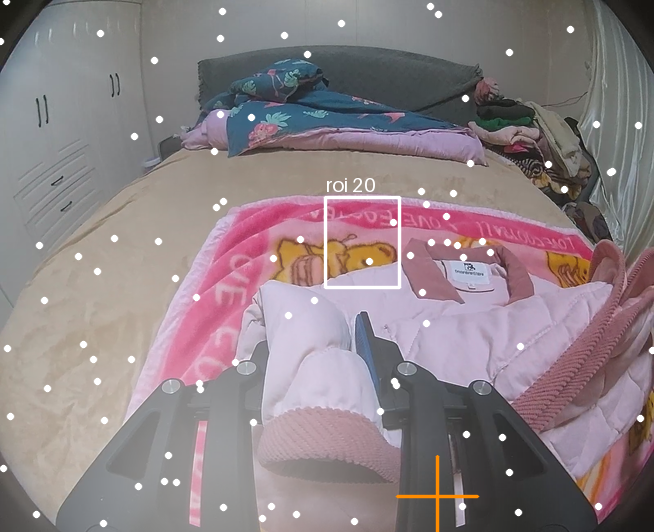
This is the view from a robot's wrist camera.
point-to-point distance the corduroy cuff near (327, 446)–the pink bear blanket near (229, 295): 315 mm
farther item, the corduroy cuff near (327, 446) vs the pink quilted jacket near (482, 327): The pink quilted jacket
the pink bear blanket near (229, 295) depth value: 336 mm
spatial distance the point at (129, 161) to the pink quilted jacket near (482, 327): 2565 mm
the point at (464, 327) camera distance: 180 mm
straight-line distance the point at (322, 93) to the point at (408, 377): 1376 mm
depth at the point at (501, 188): 759 mm
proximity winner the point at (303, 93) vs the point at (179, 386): The point at (179, 386)
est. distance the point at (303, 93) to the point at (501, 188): 1030 mm
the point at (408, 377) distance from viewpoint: 75 mm
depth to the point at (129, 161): 1612 mm
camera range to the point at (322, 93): 1103 mm
